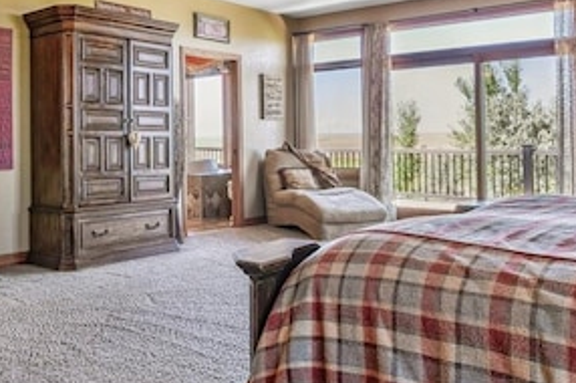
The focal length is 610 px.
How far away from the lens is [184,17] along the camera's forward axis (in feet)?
22.4

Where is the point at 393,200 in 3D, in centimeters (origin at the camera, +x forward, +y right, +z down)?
(791, 127, 10)

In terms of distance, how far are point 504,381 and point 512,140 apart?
20.5 feet

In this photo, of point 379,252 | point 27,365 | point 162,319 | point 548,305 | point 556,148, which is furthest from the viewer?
point 556,148

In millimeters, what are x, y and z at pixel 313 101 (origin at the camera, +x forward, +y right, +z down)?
(8338, 304, -1217)

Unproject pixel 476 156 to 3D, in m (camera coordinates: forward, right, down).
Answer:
(7.44, 2.12, -0.42)

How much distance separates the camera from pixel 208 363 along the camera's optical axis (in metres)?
2.94

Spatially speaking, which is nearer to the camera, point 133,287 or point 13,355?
point 13,355

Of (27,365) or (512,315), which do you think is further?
(27,365)

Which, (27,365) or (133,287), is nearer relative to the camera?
(27,365)

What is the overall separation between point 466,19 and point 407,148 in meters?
1.66

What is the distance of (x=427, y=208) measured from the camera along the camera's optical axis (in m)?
7.68

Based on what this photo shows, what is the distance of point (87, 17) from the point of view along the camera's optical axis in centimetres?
499

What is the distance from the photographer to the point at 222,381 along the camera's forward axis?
272 cm

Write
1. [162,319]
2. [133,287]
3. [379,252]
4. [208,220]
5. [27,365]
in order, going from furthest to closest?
[208,220] → [133,287] → [162,319] → [27,365] → [379,252]

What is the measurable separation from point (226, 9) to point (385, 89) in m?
2.18

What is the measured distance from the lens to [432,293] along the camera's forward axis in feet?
5.03

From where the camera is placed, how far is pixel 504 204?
3068 mm

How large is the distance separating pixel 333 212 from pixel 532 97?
259 centimetres

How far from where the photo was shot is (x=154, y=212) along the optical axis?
5716mm

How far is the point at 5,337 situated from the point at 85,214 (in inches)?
76.9

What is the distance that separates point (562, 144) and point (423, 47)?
6.38ft

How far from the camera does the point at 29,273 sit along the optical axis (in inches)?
190
